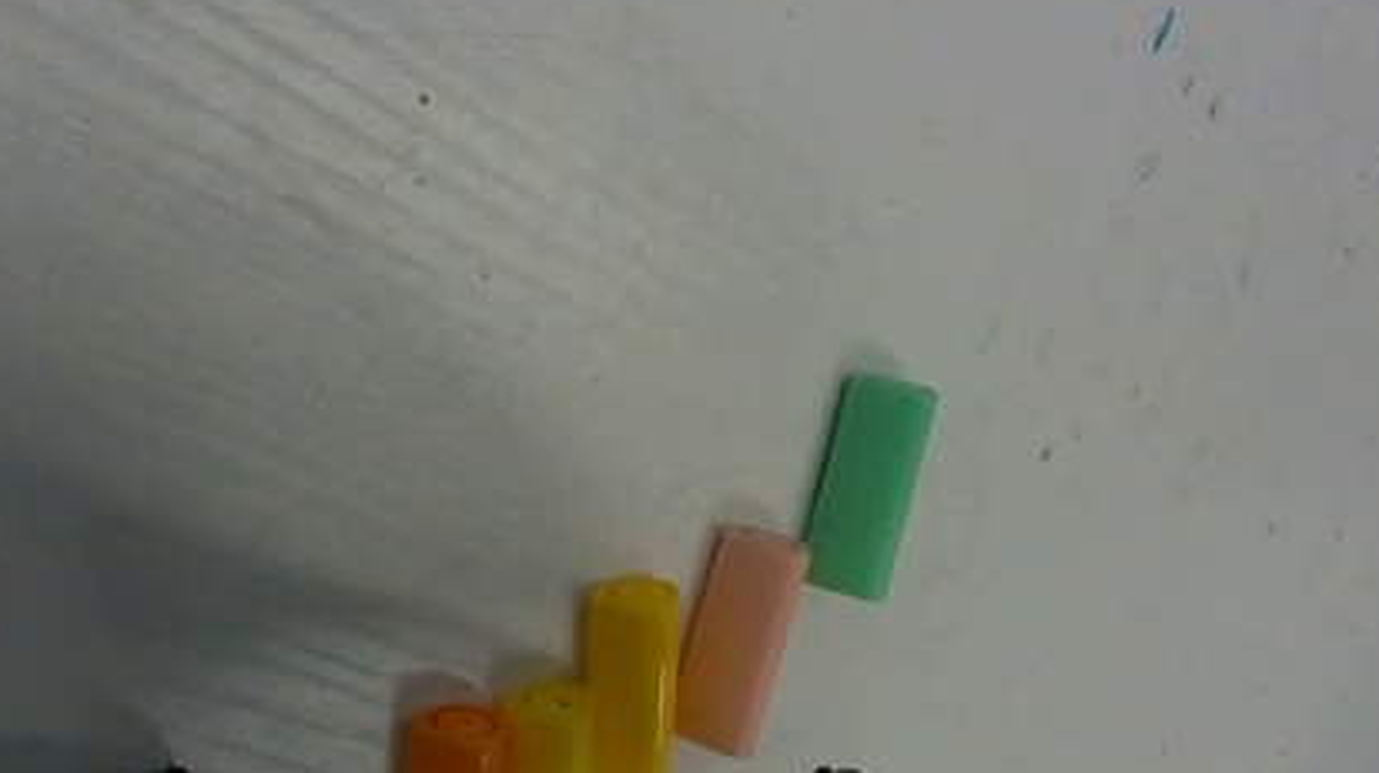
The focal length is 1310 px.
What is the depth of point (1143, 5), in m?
0.185
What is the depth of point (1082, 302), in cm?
19.9
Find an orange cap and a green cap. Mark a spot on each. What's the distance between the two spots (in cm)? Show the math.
Orange cap: at (450, 744), depth ≈ 15.8 cm
Green cap: at (881, 426), depth ≈ 17.8 cm
Gap across the image ≈ 7.0 cm
Depth gap = 17.8 - 15.8 = 2.0 cm
Distance = √(gap across the image² + depth gap²) = √(7.0² + 2.0²) = 7.3 cm
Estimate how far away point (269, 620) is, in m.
0.148
